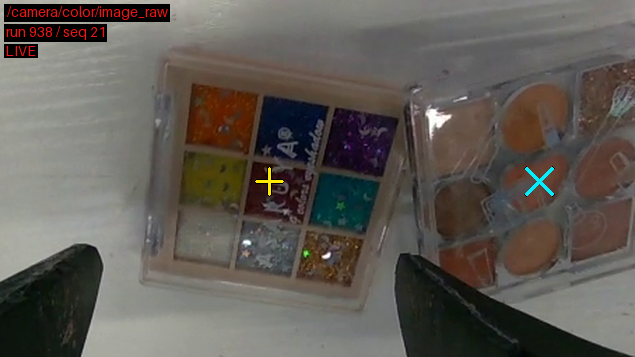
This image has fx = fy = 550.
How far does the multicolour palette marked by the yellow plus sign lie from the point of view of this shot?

0.158 m

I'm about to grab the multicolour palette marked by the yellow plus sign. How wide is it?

0.071 m

